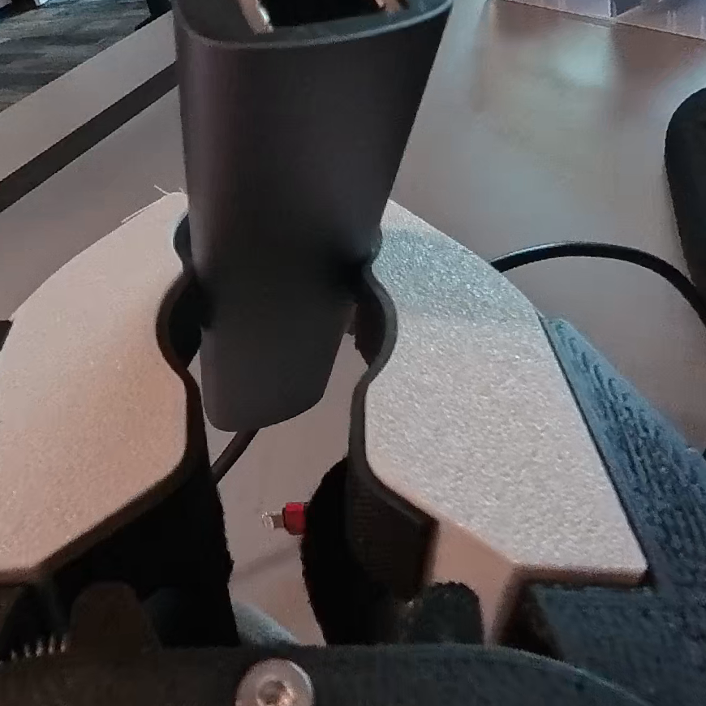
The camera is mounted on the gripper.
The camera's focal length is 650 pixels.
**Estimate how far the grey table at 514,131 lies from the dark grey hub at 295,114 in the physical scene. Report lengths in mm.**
roughly 326 mm

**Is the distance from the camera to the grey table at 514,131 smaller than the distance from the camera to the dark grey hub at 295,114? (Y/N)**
N

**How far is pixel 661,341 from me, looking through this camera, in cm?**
About 24.9 cm.

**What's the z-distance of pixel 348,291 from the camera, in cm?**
Close to 11.0 cm.

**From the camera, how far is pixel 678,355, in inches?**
I'd say 9.6 in.

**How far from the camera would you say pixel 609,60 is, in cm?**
Somewhere near 40.3 cm.

